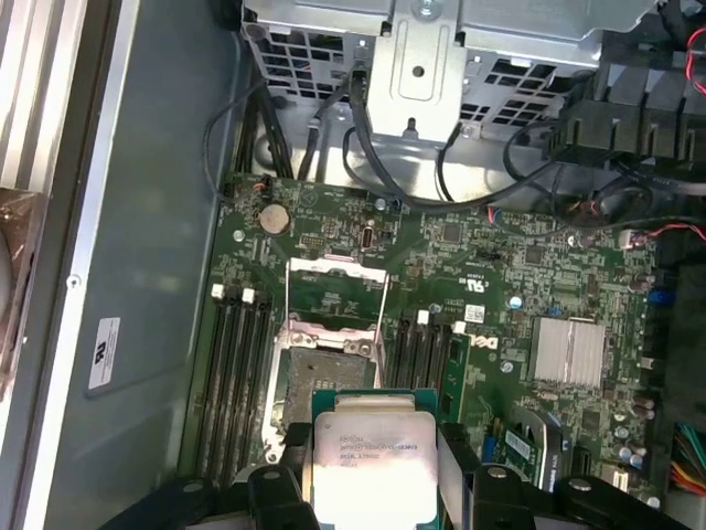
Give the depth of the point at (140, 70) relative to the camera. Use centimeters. 17.5
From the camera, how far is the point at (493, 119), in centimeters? 30.8
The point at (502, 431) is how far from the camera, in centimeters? 27.3
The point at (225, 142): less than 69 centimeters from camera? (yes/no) yes
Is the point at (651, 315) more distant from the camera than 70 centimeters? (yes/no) no
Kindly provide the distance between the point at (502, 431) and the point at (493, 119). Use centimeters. 21.0
